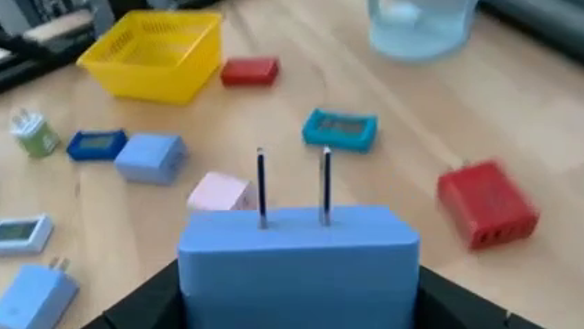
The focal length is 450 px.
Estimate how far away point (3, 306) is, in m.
0.358
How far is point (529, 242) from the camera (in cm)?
31.1
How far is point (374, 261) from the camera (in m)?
0.080
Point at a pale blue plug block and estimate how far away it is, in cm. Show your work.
Pixel: (297, 295)
Endpoints: (184, 300), (416, 300)
Span in pixels = 416 - 184 = 232 px
Real span ≈ 4.3 cm
Distance from the camera = focal length · real span / span in pixels = 450 · 4.3 / 232 = 8.3 cm
